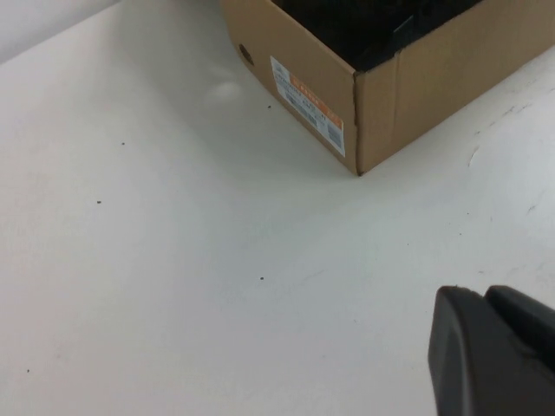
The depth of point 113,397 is 41.1 cm.
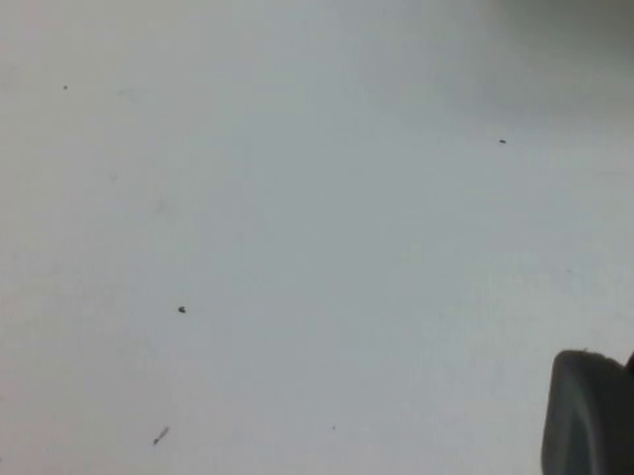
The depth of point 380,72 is 40.5 cm.
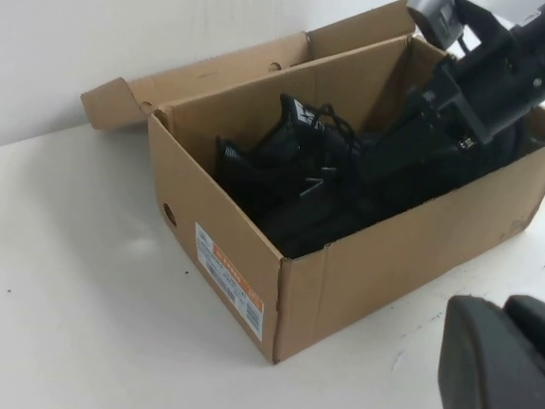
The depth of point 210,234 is 49.8 cm.
